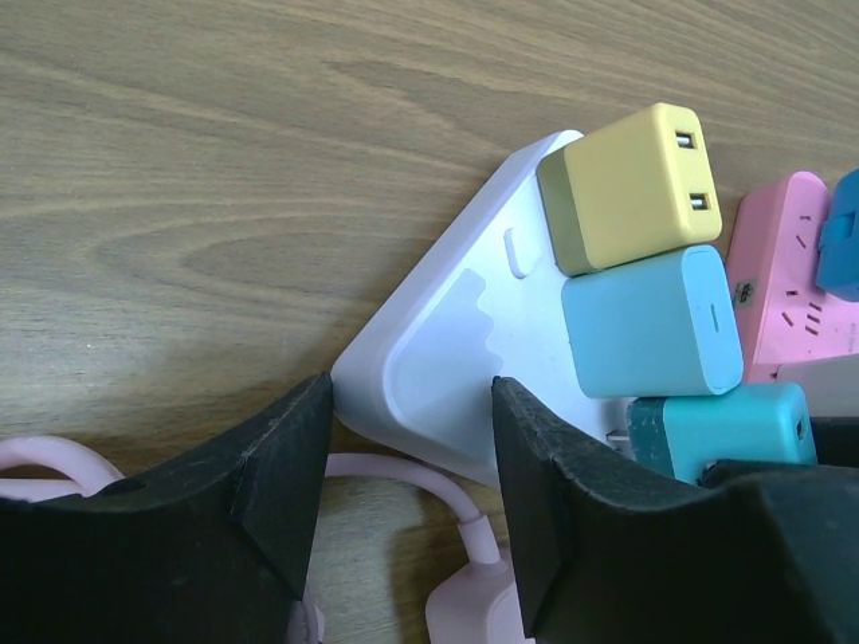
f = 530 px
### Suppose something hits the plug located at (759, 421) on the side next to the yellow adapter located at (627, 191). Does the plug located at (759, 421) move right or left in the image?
right

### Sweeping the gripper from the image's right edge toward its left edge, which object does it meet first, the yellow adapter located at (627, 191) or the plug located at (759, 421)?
the plug

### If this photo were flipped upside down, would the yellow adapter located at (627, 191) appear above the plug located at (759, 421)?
no

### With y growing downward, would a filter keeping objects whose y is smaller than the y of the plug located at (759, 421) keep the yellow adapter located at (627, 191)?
yes

